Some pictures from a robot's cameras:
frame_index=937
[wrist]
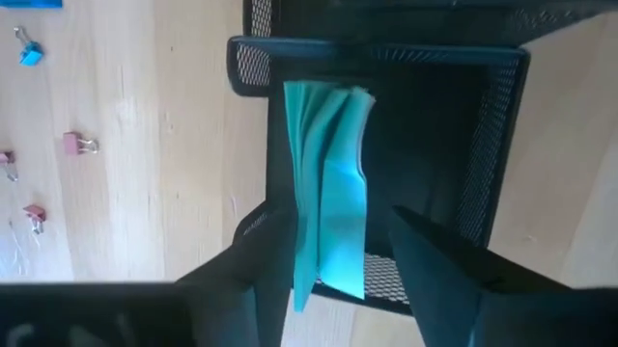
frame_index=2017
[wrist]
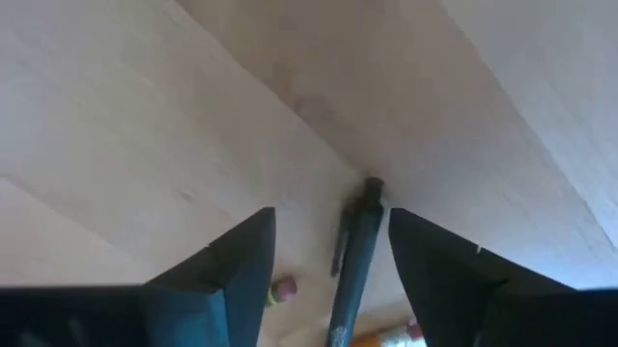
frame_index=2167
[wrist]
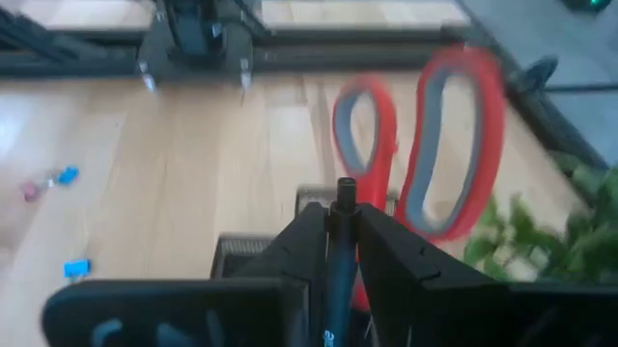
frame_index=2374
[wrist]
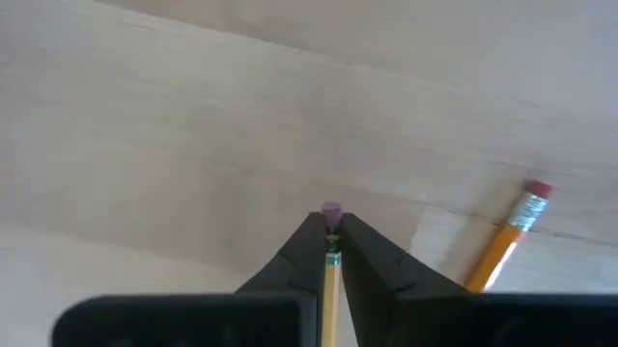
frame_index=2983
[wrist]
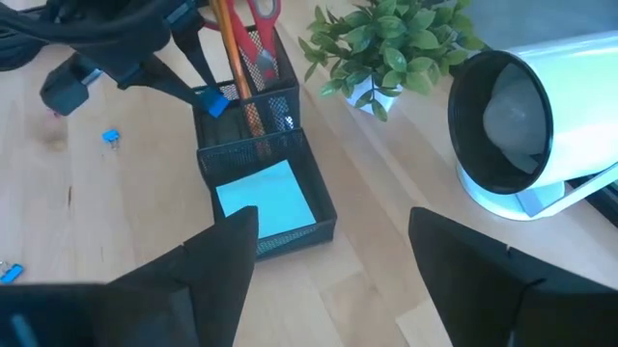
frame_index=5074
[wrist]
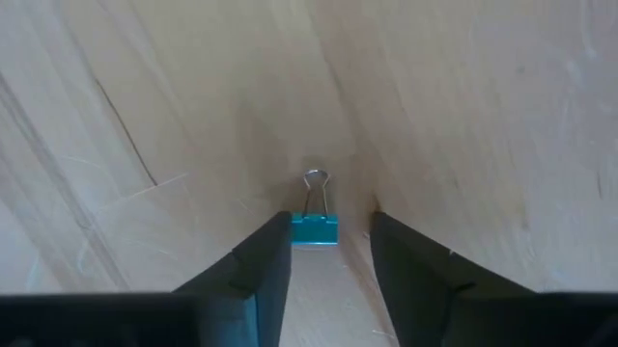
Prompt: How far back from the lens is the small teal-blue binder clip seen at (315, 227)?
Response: The camera sees the small teal-blue binder clip seen at (315, 227) at a depth of 8.9 cm.

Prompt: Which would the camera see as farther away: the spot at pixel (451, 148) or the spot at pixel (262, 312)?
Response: From the camera's viewpoint, the farther of the spot at pixel (451, 148) and the spot at pixel (262, 312) is the spot at pixel (451, 148).

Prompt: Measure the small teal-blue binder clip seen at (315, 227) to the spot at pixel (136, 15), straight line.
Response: A straight line from the small teal-blue binder clip seen at (315, 227) to the spot at pixel (136, 15) would be 7.2 cm long.

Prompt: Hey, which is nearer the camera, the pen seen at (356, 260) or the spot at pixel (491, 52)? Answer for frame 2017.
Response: Of the pen seen at (356, 260) and the spot at pixel (491, 52), the lower depth value goes to the spot at pixel (491, 52).

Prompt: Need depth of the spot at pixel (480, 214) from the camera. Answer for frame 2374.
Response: From the lens, the spot at pixel (480, 214) is about 12.4 cm away.

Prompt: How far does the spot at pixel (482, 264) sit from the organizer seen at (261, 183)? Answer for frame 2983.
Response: In the real scene, the organizer seen at (261, 183) and the spot at pixel (482, 264) are separated by 25.8 cm, point to point.

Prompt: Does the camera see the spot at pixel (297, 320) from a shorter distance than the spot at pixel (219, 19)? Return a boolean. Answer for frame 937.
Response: False

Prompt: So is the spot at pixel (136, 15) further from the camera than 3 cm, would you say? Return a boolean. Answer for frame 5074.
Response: True

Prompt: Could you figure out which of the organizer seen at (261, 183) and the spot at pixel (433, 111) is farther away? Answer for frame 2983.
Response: Of the organizer seen at (261, 183) and the spot at pixel (433, 111), the one with the larger depth is the spot at pixel (433, 111).

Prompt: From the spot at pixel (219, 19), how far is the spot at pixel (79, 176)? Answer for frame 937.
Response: The segment joining the spot at pixel (219, 19) and the spot at pixel (79, 176) has a length of 15.7 cm.

